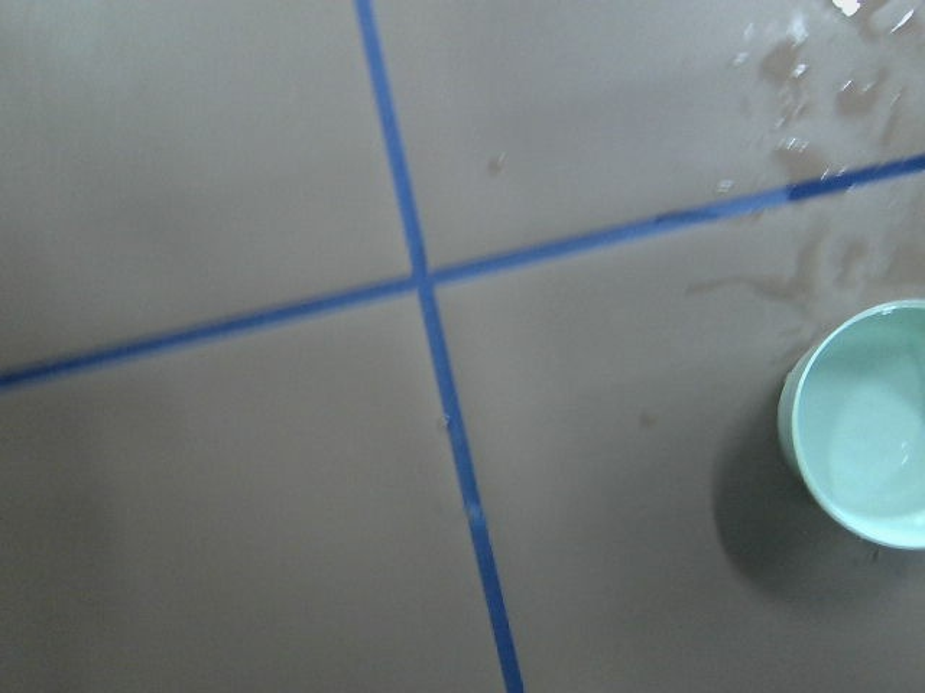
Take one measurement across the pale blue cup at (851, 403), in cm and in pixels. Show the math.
Physical span ~ 11.4 cm
Edge pixels: (851, 319), (851, 530)
Span in pixels = 530 - 319 = 211 px
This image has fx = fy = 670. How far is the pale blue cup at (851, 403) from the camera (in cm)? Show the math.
Depth = focal length * physical span / span in pixels = 670 * 11.4 / 211 = 36.2 cm
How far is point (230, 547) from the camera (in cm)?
37.9
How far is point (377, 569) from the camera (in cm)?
37.6
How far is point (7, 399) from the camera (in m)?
0.386
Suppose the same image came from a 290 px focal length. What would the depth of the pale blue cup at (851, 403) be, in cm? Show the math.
Depth = focal length * physical span / span in pixels = 290 * 11.4 / 211 = 15.7 cm
